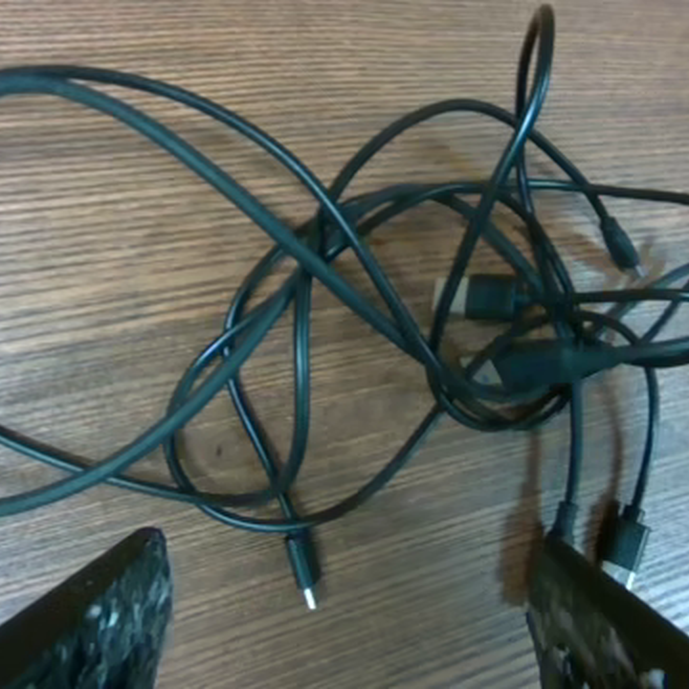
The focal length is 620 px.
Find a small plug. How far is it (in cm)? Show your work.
Pixel: (301, 546)
Edge pixels: (296, 533), (316, 605)
Size in the image = √((316 − 296)² + (605 − 533)²) = 75 px
Actual size ≈ 2.4 cm
Distance from the camera = focal length × actual size ÷ size in the image = 620 × 2.4 ÷ 75 = 19.8 cm
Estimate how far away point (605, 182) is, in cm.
23.9
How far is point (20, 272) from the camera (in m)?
0.17
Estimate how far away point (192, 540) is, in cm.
17.9
